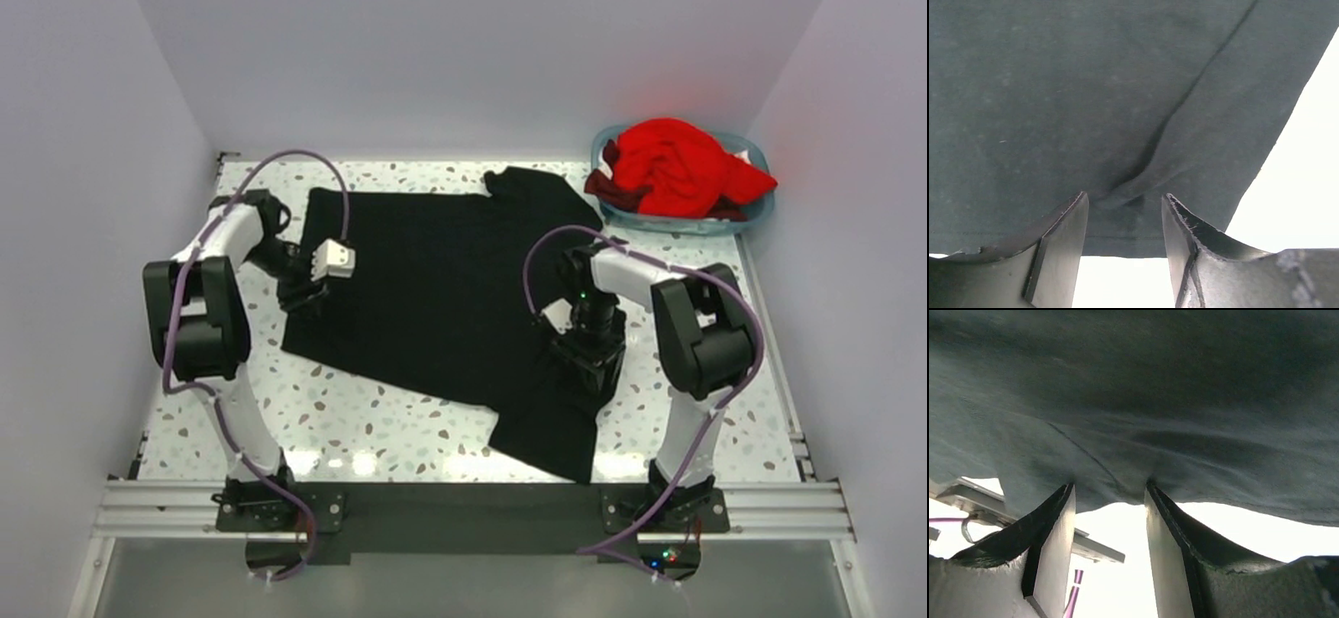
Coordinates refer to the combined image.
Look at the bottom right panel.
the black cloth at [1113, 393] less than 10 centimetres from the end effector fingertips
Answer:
yep
